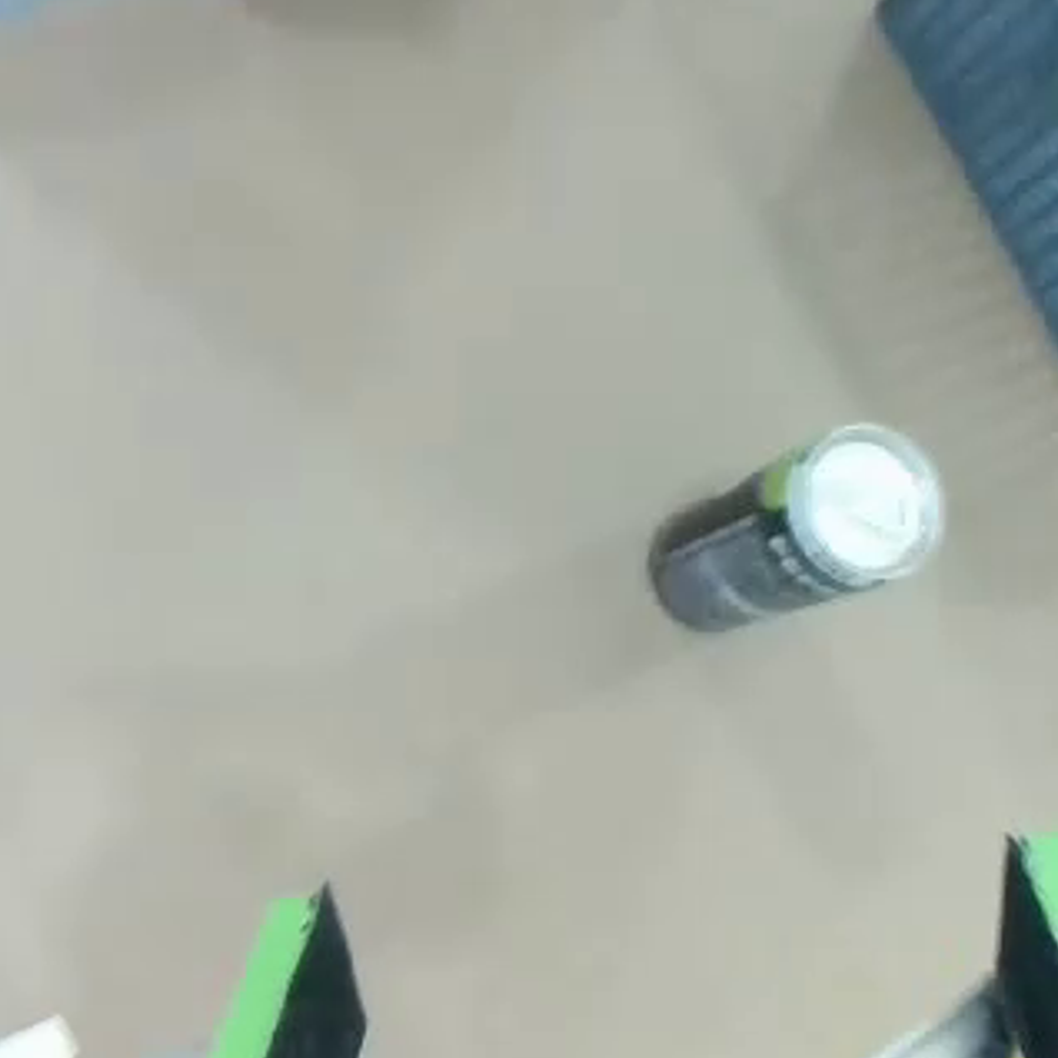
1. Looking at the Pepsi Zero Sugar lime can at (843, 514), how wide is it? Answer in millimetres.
51 millimetres
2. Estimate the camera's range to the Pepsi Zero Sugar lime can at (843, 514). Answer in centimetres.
40.2 centimetres
